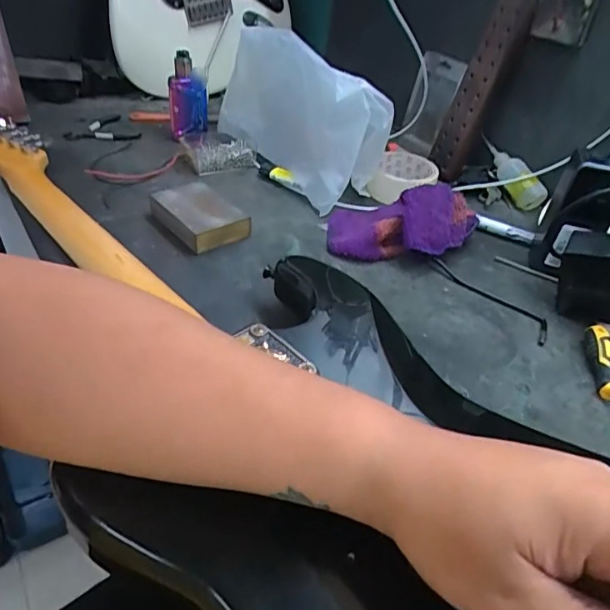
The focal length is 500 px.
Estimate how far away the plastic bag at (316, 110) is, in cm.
67.9
